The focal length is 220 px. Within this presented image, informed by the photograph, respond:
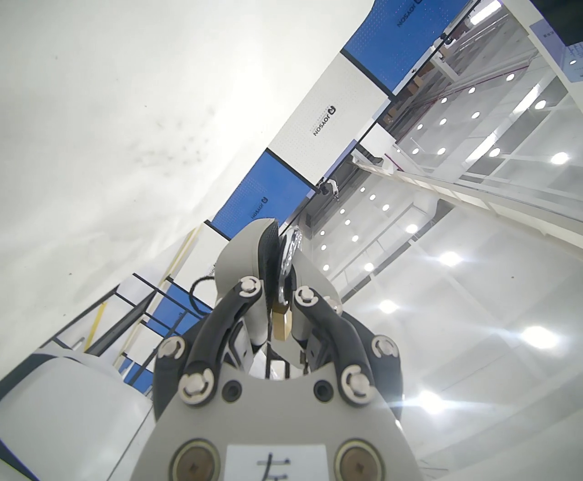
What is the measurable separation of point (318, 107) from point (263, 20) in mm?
2933

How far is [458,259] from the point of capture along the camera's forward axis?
7532mm

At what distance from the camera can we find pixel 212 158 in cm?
27.3

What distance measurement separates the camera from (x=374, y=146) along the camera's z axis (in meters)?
11.12

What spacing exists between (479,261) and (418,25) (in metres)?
7.49

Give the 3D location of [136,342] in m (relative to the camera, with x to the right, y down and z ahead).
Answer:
(-4.084, 2.800, 5.828)

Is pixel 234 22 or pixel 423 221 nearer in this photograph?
pixel 234 22

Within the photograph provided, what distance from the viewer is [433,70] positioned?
1156.5 cm

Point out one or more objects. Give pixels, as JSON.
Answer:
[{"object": "lock", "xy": [282, 325]}]

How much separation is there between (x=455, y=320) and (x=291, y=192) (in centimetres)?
732.6

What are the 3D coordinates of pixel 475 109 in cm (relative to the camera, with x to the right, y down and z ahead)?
(808.0, -554.1, 855.3)

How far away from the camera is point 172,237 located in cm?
40.9

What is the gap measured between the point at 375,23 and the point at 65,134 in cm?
329.6

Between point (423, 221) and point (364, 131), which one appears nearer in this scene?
point (364, 131)

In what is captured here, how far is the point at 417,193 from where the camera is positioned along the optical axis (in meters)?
10.28

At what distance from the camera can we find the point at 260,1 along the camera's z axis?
134 millimetres

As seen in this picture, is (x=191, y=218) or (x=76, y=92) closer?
(x=76, y=92)

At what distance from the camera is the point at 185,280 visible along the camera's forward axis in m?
4.50
